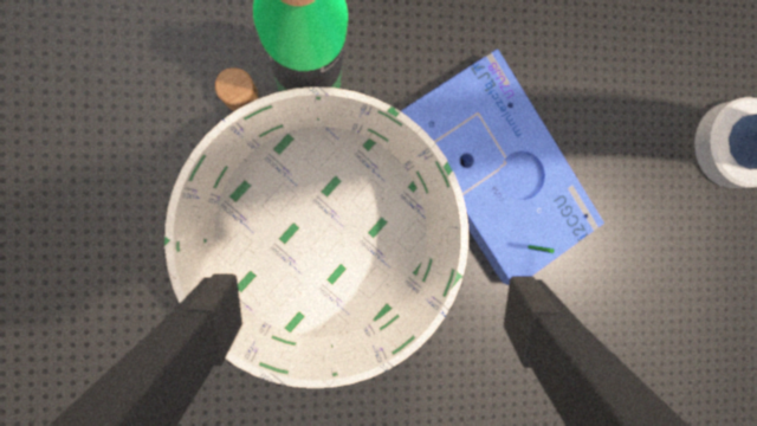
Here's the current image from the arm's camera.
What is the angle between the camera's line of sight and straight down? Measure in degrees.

8

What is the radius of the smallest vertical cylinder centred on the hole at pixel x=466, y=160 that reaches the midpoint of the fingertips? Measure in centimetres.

13.3

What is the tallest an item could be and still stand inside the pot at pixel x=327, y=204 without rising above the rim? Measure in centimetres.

8.5

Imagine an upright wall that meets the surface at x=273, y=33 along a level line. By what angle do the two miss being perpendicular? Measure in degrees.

66

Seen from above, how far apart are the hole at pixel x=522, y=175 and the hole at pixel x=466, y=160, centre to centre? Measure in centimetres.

5.4

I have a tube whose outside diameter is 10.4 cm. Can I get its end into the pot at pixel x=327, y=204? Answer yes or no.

Yes

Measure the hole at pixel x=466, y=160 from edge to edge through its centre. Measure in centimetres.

1.4

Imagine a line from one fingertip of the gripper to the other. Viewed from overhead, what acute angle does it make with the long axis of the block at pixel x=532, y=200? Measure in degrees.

56

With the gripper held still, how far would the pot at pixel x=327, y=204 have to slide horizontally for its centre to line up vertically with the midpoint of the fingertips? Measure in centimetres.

2.2

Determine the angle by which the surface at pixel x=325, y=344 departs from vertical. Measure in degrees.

6

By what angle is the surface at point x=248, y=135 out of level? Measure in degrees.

87

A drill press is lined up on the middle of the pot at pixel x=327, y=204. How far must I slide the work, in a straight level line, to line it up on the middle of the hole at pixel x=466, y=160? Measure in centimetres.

14.1

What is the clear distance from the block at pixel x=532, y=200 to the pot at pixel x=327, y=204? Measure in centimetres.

1.2

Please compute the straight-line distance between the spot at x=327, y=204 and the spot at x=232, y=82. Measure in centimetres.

12.8

